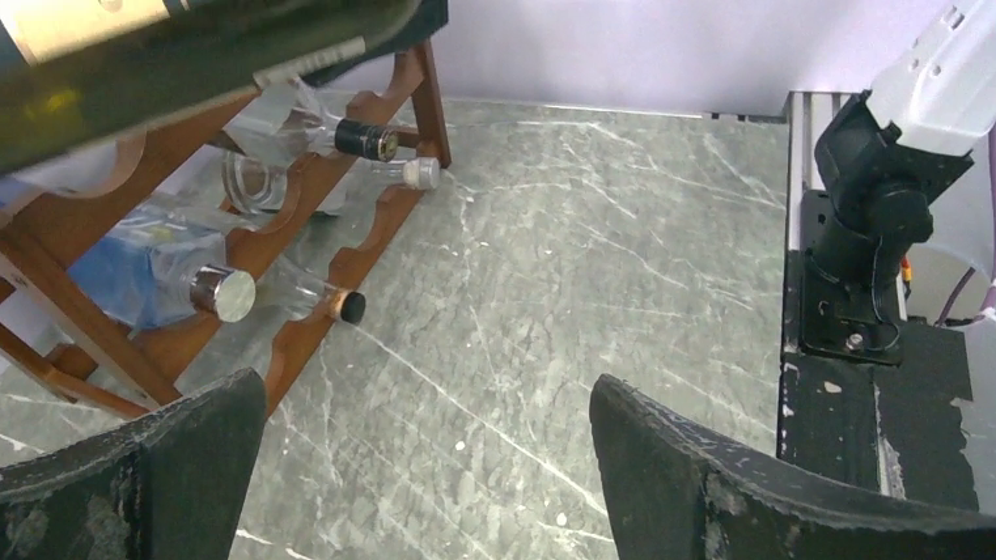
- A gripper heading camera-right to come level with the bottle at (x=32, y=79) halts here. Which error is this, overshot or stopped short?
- Overshot.
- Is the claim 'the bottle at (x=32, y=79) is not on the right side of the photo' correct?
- Yes.
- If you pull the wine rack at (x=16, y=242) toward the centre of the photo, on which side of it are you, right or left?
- Right.
